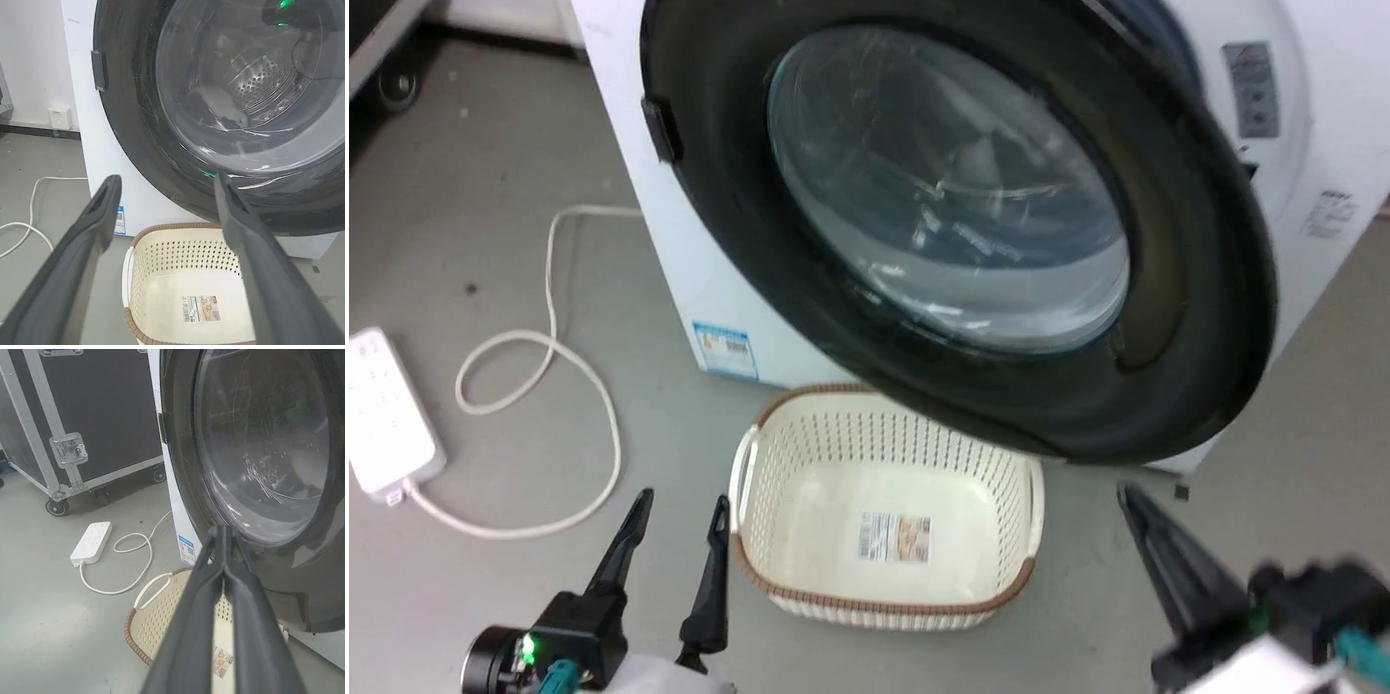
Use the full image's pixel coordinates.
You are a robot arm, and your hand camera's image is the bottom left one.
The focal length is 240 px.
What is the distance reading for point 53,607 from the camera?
2.512ft

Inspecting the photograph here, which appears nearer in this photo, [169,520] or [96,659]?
[96,659]

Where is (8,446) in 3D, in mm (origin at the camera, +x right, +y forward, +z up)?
(-856, 1370, 396)

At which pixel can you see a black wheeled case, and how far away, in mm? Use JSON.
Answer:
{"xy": [104, 411], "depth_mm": 1064}

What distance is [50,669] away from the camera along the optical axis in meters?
0.60

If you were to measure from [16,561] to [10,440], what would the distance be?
63.0cm

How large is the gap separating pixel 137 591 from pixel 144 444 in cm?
79.2

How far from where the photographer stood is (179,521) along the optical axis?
681mm

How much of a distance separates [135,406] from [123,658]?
1037 millimetres

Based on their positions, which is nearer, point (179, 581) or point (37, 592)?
point (179, 581)

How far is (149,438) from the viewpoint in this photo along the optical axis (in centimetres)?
125.4

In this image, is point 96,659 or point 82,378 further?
point 82,378

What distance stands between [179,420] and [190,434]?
3.4 cm

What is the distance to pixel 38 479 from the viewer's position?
1163 mm

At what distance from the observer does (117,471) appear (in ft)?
3.96

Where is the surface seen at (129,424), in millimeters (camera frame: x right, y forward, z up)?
(-201, 1158, 459)

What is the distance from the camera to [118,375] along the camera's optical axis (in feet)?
3.42

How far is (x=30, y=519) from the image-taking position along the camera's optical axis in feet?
4.28
